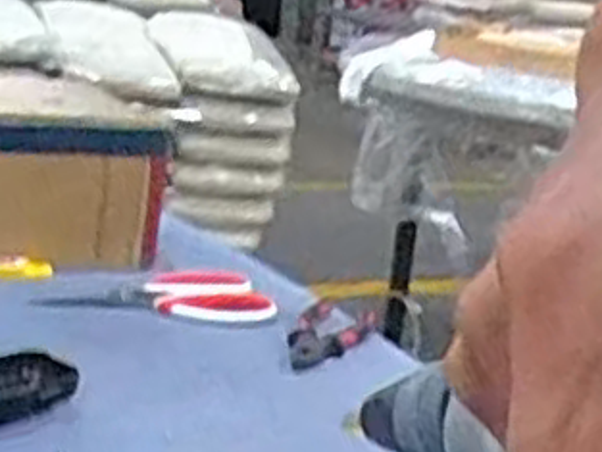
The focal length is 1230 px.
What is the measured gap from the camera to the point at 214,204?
201.1 cm

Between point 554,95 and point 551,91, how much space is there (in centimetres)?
1.1

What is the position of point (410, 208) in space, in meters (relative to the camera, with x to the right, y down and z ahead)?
(0.239, -0.037, 2.838)

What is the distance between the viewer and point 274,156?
2057 millimetres

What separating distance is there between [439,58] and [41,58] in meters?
0.886

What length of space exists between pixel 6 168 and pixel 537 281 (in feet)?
2.780

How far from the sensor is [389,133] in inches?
105.02

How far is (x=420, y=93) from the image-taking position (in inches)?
97.96

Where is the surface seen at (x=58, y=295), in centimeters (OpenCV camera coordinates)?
(-19.1, 5.4, 95.9)

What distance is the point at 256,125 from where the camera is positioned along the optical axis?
6.674 feet

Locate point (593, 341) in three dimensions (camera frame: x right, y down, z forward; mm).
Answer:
(39, 16, 176)

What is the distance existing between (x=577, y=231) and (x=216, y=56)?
6.540 ft

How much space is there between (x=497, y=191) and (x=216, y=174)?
3.308 ft

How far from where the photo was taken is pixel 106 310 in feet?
3.078

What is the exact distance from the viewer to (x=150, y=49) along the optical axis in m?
2.187

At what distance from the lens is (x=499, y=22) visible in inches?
104.74

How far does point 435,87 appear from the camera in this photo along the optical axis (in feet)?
8.100
